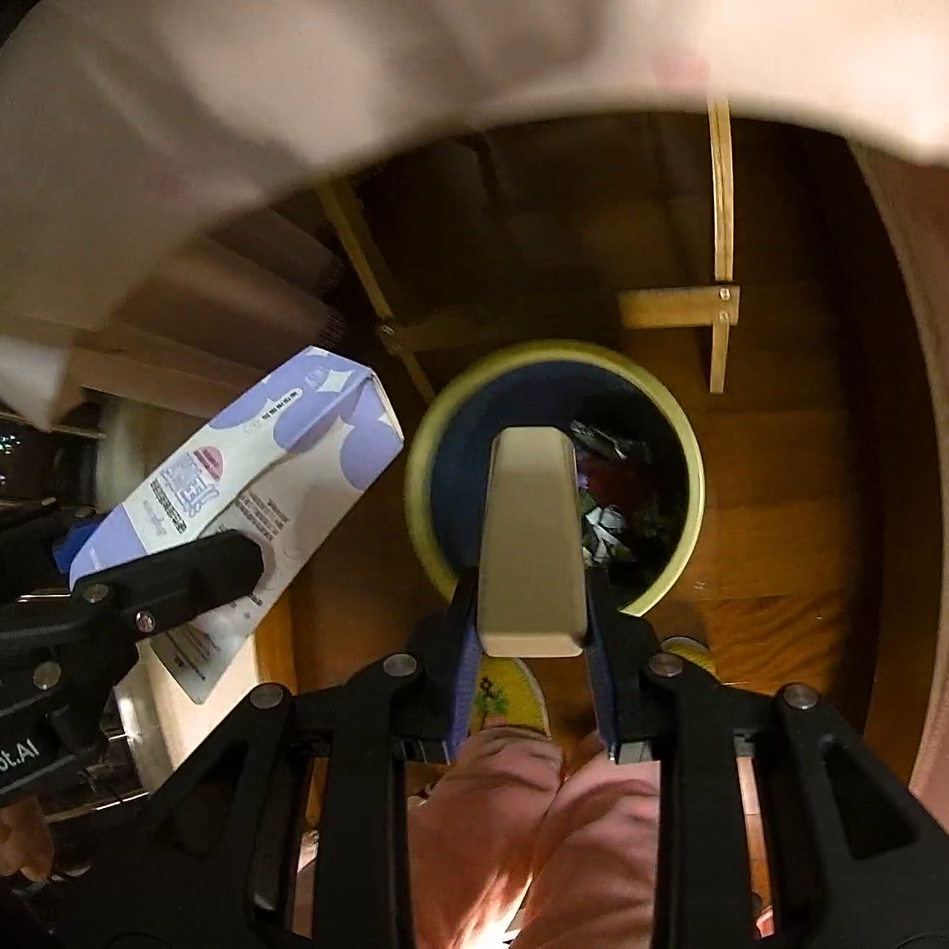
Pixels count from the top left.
(1) whats closer to the camera the yellow slipper near 511,694 or the bin near 693,475
Options: the bin | the yellow slipper
Solution: the bin
(2) Find the true width of the beige box near 533,533.
Options: 26 mm | 77 mm | 45 mm | 15 mm
Solution: 26 mm
